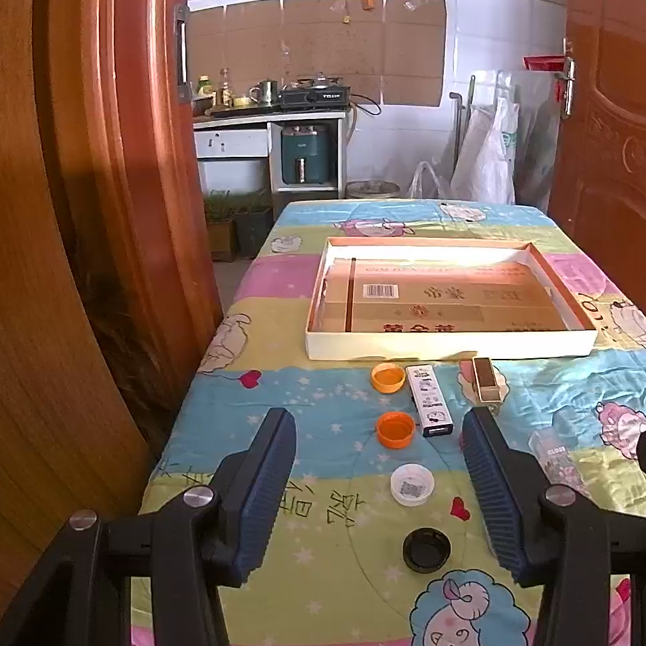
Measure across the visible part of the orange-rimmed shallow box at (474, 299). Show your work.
Real span ≈ 31.2 cm
Edge pixels: (312, 299), (575, 299)
Span in the image = 575 - 312 = 263 px
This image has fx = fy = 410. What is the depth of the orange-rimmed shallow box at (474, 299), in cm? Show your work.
Distance = focal length * real span / span in the image = 410 * 31.2 / 263 = 48.6 cm
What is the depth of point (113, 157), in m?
0.24
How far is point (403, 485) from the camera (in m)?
0.27
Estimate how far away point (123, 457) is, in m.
0.26
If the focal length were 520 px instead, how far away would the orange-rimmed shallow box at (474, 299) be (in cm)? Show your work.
Distance = focal length * real span / span in the image = 520 * 31.2 / 263 = 61.7 cm
